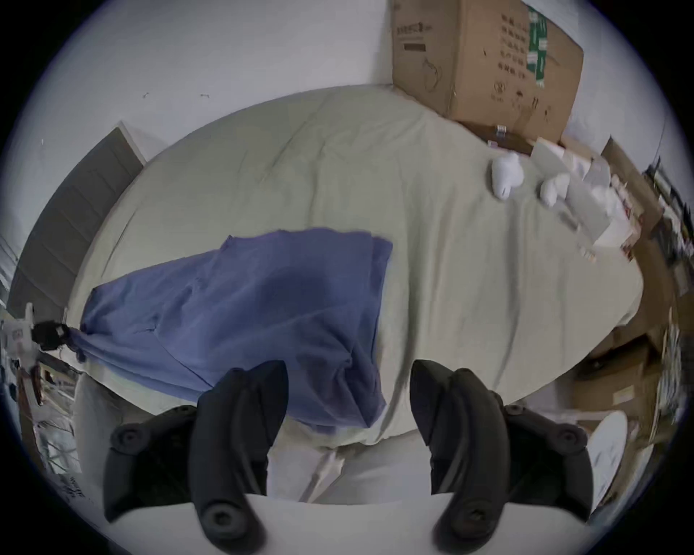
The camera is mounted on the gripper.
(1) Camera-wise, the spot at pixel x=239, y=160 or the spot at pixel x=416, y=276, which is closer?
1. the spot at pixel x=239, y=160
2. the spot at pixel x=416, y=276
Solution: 2.
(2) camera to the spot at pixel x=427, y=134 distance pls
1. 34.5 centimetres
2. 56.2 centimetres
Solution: 1.
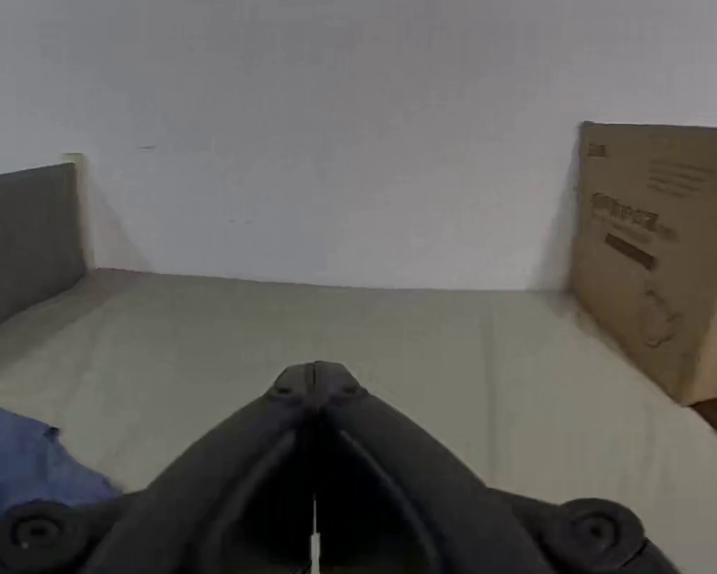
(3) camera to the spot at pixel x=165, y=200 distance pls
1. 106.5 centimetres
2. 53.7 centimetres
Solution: 1.
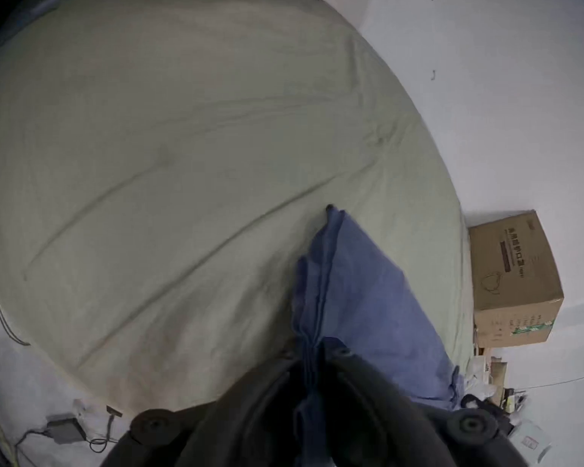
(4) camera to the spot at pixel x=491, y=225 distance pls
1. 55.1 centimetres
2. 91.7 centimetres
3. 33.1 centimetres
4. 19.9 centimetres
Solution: 2.
